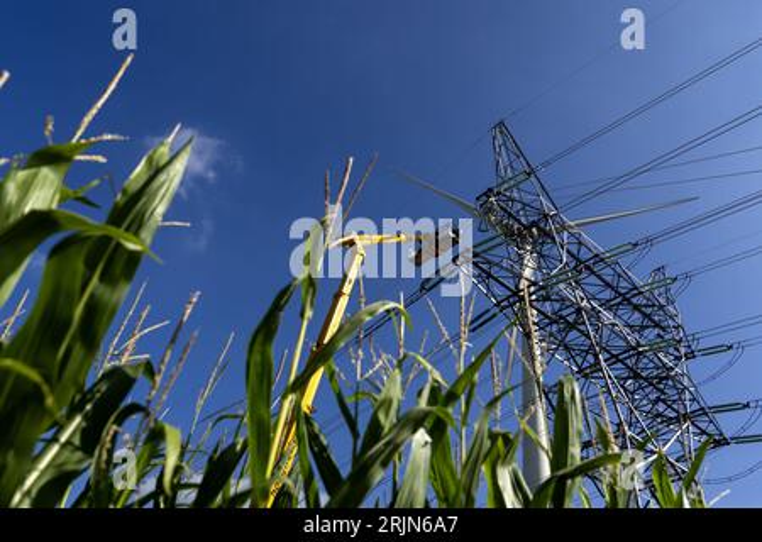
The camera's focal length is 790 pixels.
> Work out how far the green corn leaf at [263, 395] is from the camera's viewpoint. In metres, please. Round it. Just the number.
1.8
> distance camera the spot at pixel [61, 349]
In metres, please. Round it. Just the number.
1.6
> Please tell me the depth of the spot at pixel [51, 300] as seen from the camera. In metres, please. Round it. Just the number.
1.6
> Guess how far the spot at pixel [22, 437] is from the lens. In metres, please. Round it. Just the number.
1.5
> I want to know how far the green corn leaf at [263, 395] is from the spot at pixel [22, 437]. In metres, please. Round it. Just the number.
0.5
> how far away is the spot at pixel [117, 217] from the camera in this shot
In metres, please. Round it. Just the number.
1.7
